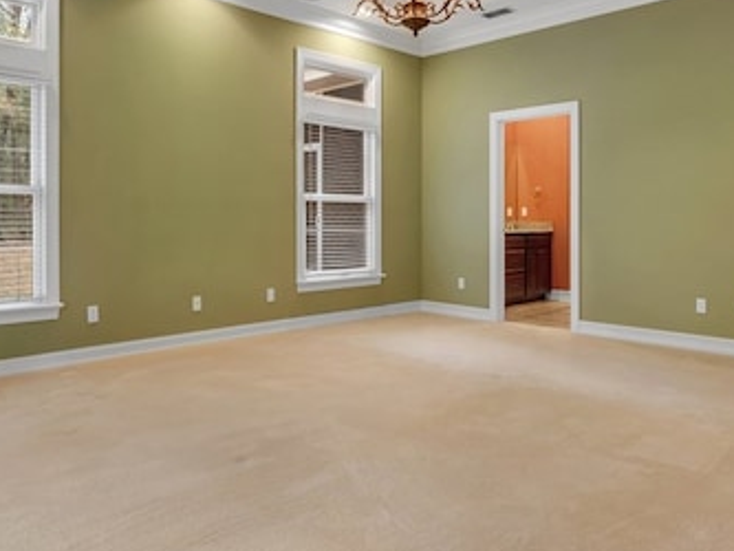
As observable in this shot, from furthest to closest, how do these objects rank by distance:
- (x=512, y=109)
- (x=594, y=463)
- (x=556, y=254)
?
1. (x=556, y=254)
2. (x=512, y=109)
3. (x=594, y=463)

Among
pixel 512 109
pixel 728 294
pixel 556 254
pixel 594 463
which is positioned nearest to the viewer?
pixel 594 463

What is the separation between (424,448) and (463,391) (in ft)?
3.43

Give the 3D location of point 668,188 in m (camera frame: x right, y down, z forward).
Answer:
(2.58, -0.75, 5.27)

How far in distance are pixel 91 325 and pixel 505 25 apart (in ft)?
15.4

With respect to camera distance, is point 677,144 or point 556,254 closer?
point 677,144

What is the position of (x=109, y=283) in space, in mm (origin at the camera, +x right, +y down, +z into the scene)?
(-1991, 41, 5194)

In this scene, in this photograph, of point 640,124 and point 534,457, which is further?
point 640,124

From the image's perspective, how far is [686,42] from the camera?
5.05 metres

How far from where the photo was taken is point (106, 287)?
518cm

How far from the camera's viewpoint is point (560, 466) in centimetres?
286

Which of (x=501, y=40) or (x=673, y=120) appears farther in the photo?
(x=501, y=40)

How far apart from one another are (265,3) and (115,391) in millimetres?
3649

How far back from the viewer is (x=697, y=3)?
16.2 feet

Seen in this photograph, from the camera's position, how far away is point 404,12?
3.92 m

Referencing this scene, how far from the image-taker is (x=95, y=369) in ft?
16.0

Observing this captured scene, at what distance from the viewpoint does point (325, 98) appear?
254 inches

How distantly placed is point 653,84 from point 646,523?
4.18m

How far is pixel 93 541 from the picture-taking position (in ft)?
7.71

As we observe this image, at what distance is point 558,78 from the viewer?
598 cm

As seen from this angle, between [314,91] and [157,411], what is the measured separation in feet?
13.0

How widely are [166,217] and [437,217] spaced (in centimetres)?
308

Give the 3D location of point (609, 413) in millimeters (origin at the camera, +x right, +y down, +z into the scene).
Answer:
(1370, 766, 3595)
